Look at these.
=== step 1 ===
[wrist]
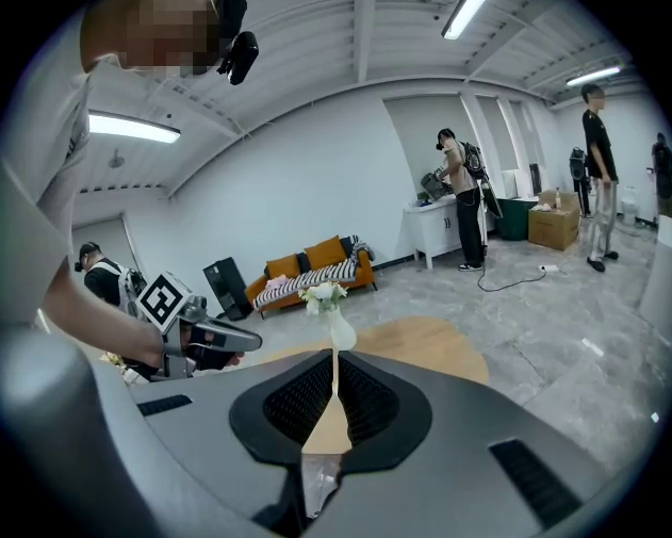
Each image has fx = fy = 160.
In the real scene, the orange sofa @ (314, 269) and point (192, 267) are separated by 2.46 meters, point to point.
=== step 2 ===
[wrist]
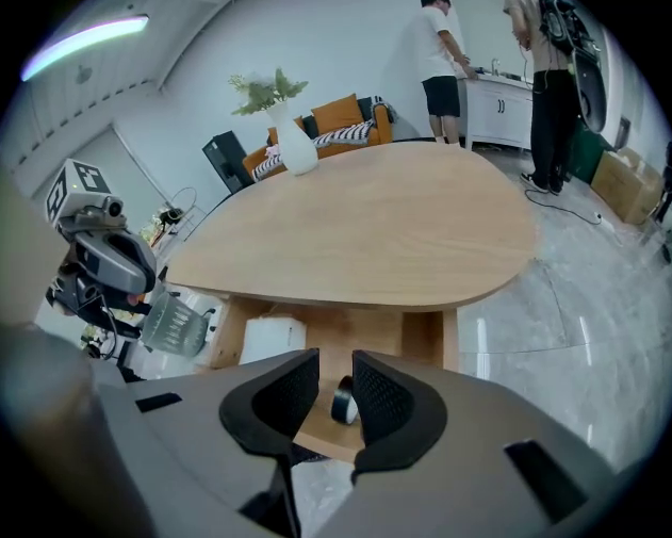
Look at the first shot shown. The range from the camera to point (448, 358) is 0.42 meters.
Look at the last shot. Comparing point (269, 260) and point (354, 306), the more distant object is point (269, 260).
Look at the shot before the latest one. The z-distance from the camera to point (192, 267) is 2.46 meters.
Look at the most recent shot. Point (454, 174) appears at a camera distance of 0.21 meters.
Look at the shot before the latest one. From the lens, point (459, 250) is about 2.02 meters away.
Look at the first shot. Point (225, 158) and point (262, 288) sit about 2.18 meters from each other.
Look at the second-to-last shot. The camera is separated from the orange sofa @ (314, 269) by 2.22 meters.
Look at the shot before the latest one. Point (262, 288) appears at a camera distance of 2.24 meters.
